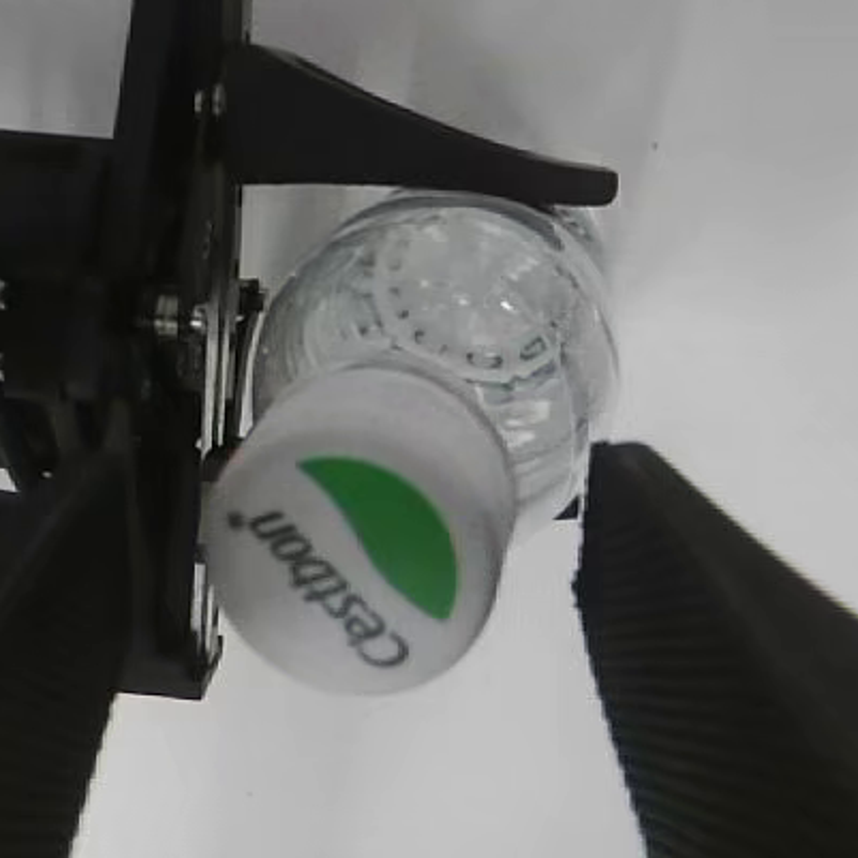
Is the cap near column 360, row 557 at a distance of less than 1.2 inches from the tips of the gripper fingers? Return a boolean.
true
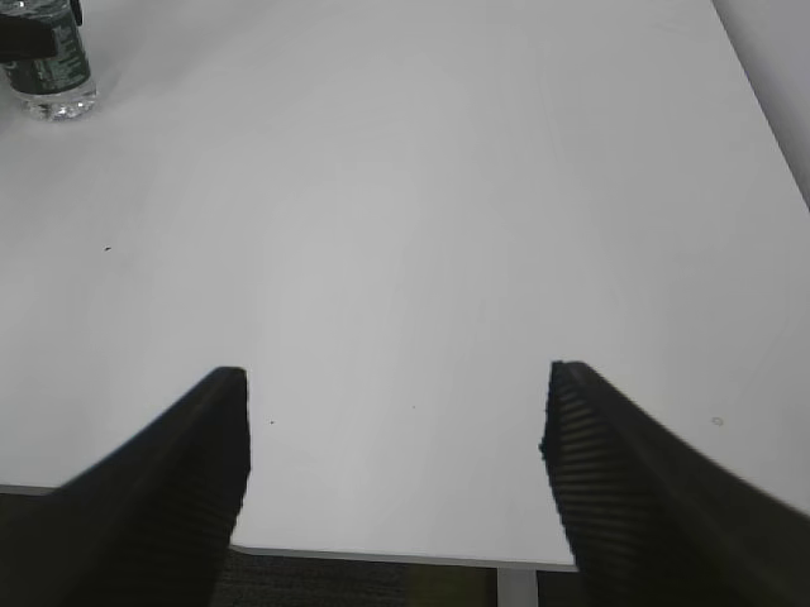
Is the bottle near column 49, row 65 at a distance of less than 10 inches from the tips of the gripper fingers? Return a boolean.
false
